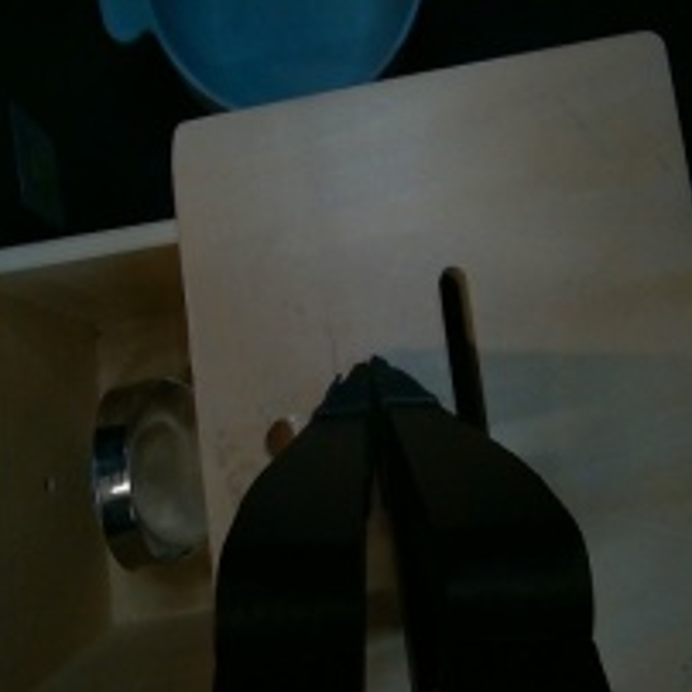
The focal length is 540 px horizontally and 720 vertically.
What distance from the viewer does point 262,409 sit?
0.421 ft

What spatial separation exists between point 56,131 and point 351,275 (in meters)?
0.190

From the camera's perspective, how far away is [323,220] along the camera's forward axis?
0.430 feet

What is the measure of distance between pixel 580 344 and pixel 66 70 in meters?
0.242

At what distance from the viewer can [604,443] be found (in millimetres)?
129

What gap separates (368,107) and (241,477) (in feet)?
0.244

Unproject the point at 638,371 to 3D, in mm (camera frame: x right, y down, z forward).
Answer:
(71, 5, 129)

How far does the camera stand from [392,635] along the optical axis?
0.393 ft

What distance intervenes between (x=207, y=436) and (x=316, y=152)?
0.058 m

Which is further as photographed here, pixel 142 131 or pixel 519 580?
pixel 142 131

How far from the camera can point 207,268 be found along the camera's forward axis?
0.428 ft

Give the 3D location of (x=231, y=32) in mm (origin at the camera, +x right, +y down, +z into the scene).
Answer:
(-55, -112, 254)

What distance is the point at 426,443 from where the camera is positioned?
10.1 centimetres

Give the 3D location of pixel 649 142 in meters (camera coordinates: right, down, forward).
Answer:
(0.075, -0.038, 0.132)

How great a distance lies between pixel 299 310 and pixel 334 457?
4.0 centimetres

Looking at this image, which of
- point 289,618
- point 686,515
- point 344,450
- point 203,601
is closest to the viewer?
point 289,618

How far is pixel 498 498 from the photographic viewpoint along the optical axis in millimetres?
82

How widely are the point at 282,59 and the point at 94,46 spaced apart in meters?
0.089

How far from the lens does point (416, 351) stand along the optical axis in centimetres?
13.0

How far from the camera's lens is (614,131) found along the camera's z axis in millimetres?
132

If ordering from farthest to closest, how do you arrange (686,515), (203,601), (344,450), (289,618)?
(203,601)
(686,515)
(344,450)
(289,618)

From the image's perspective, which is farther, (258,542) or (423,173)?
(423,173)

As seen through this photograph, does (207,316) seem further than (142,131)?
No
